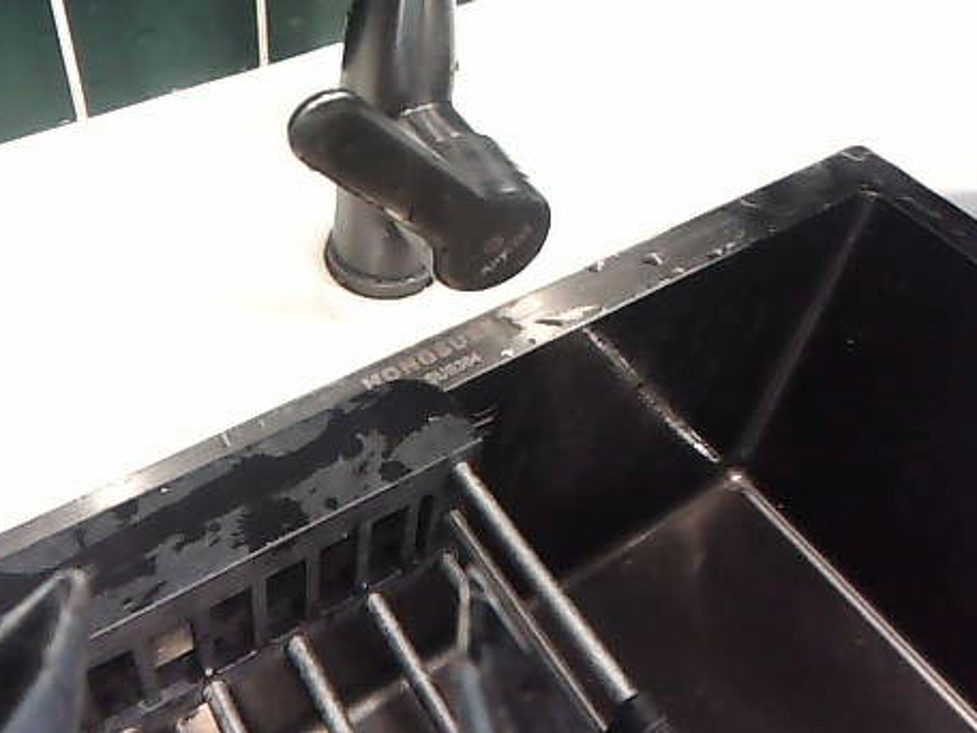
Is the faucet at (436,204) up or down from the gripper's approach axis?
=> down
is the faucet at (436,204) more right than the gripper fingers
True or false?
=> true
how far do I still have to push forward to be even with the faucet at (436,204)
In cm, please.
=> 18.2 centimetres
